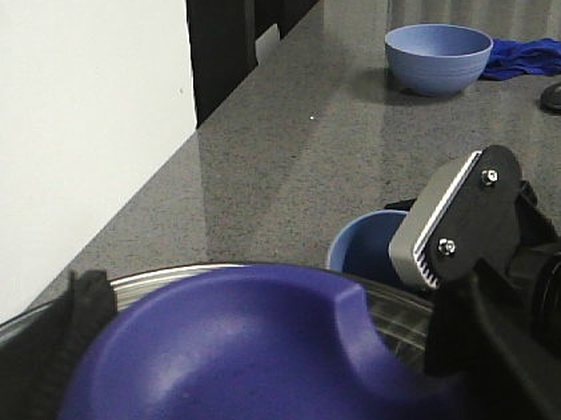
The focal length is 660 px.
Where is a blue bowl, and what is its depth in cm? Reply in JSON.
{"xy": [435, 59], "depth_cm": 83.7}
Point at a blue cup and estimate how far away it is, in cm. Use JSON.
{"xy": [359, 252], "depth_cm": 42.3}
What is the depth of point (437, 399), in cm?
9.7
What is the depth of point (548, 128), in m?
0.80
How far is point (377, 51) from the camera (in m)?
1.07
